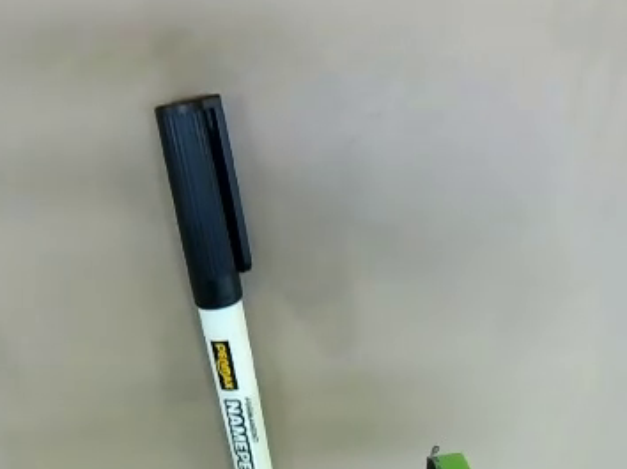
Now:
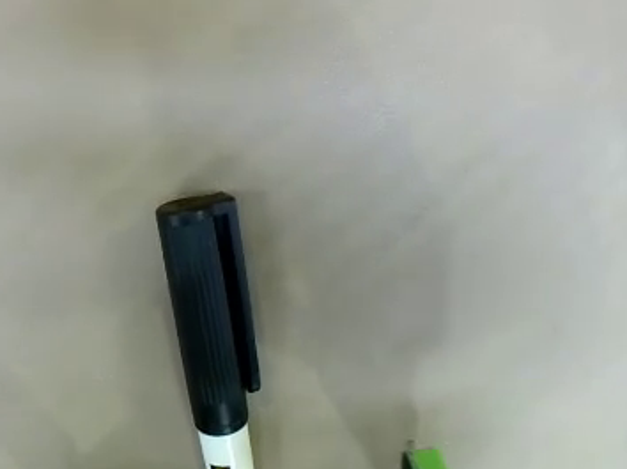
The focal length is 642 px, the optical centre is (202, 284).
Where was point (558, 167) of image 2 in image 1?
[494, 67]
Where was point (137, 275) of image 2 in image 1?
[140, 170]
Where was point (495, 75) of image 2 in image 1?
out of view
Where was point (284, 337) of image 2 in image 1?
[269, 221]
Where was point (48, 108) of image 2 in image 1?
[64, 33]
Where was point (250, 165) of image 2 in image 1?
[232, 72]
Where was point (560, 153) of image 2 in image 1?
[494, 55]
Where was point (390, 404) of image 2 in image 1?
[367, 283]
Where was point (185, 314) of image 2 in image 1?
[182, 194]
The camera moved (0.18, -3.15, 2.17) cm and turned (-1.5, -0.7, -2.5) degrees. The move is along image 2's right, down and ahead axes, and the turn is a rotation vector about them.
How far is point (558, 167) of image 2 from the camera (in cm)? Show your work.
Match in image 1: (494, 67)
Lens distortion: too large to triangulate
Depth ≈ 12.6 cm
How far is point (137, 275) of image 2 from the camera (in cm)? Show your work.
Match in image 1: (140, 170)
Lens distortion: small
Corrected for the turn = (140, 170) rotated by (1.5, 0.7, 2.5) degrees = (153, 150)
Disparity in y = 150 − 275 = -125 px
Pixels from centre = 150 − 284 = -134 px
Depth = (focal length × move down − pixels from centre × move ahead) / disparity = (642 × (-3.15) − (-134) × 2.17) / (-125) = (-2022.3 − (-290.78)) / (-125) = -1731.52 / (-125) = 13.9 cm
